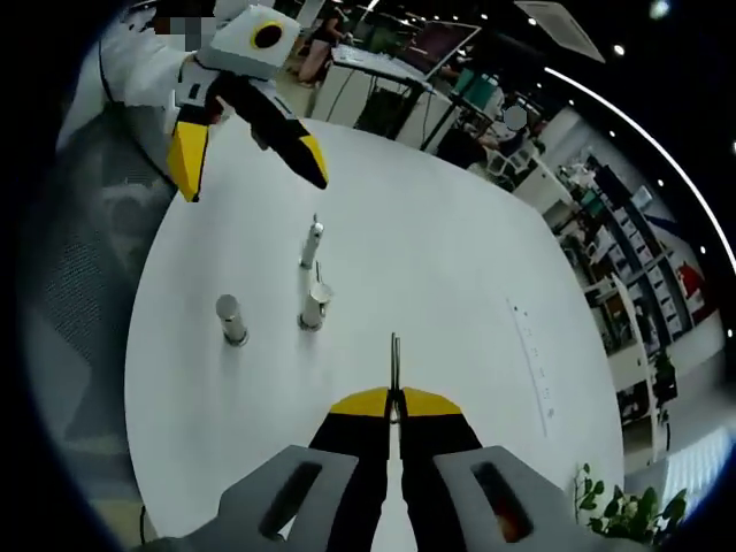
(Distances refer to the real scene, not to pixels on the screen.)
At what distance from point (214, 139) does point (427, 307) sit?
1.570ft

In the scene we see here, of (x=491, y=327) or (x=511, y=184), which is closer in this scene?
(x=491, y=327)

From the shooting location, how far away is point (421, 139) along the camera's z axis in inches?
73.80

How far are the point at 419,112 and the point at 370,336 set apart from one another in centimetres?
206.6

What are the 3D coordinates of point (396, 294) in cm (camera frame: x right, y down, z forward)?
(1.7, 1.7, 31.3)

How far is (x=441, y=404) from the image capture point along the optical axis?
0.091m

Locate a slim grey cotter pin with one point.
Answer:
(393,360)

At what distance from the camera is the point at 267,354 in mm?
207

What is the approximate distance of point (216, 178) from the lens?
279mm

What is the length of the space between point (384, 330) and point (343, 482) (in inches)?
9.27

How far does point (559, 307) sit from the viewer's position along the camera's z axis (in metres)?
0.532

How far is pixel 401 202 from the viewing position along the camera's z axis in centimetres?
42.8

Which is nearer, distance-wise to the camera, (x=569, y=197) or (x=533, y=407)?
(x=533, y=407)

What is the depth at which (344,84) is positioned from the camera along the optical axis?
1.461 meters

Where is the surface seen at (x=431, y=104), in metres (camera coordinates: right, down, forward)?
(0.405, -1.468, 1.599)

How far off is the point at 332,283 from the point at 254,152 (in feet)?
0.946

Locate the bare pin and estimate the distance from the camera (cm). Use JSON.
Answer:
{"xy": [231, 316], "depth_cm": 15.1}

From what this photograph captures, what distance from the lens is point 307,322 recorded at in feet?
0.760
